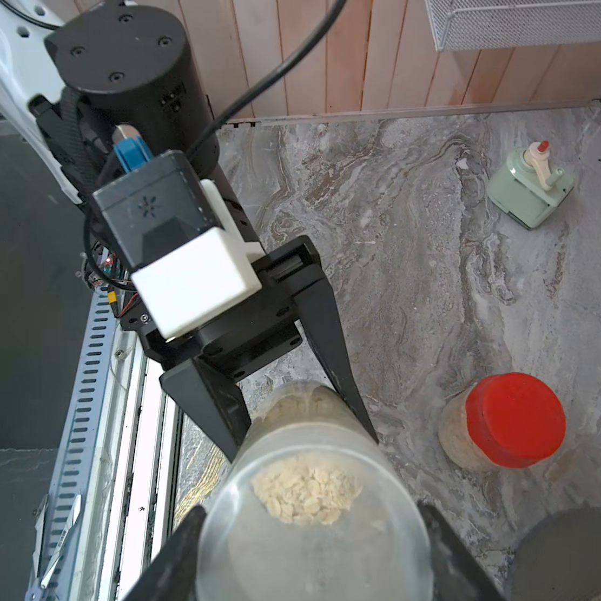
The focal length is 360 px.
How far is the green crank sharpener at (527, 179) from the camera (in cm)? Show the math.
Physical size ≈ 8.4 cm
Edges: (507, 159), (556, 207)
Apparent size = √((556 − 507)² + (207 − 159)²) = 69 px
Distance from the camera = focal length × physical size ÷ apparent size = 360 × 8.4 ÷ 69 = 43.8 cm
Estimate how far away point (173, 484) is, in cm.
40.4
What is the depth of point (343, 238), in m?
0.514
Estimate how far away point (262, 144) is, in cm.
58.7
